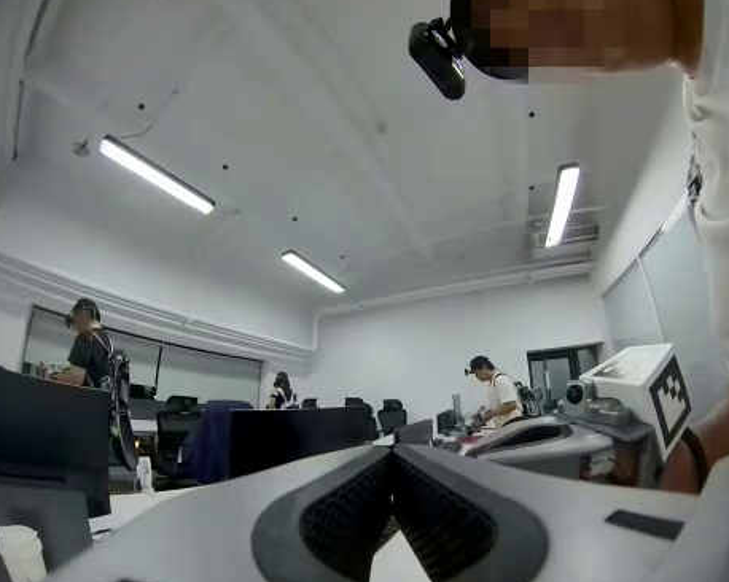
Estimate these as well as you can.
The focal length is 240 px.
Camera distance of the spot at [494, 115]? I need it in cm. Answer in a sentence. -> Along the camera's viewing axis, the spot at [494, 115] is 188.5 centimetres out.
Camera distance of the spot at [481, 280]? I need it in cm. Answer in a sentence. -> Along the camera's viewing axis, the spot at [481, 280] is 340.5 centimetres out.
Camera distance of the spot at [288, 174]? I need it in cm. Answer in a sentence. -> Along the camera's viewing axis, the spot at [288, 174] is 259.9 centimetres out.
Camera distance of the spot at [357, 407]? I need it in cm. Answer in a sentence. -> Along the camera's viewing axis, the spot at [357, 407] is 92.2 centimetres out.
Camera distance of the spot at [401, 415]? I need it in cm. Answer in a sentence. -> Along the camera's viewing axis, the spot at [401, 415] is 322.5 centimetres out.
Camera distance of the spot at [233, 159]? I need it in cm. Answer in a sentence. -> Along the camera's viewing axis, the spot at [233, 159] is 236.2 centimetres out.
